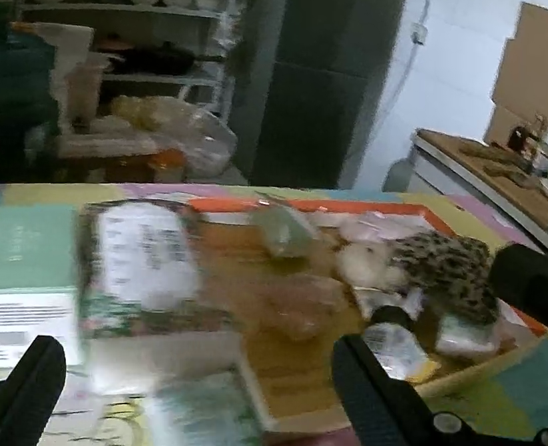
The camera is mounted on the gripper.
Determine whether point (x=373, y=0) is positioned at a distance of less than 280 centimetres from the camera. Answer: yes
distance camera point (x=318, y=185)
(in centimetres) Digits only. Answer: 240
Give me the range from the camera to point (x=79, y=56). (in centimetres) Digits only. Answer: 109
Straight-line distance, point (x=503, y=19) to point (x=26, y=235)? (in centimetres) Digits only. Answer: 192
Which is further off, point (x=140, y=9) or point (x=154, y=357)? Answer: point (x=140, y=9)
What's the camera's distance to point (x=26, y=235)? (in centimetres) Digits only. Answer: 21
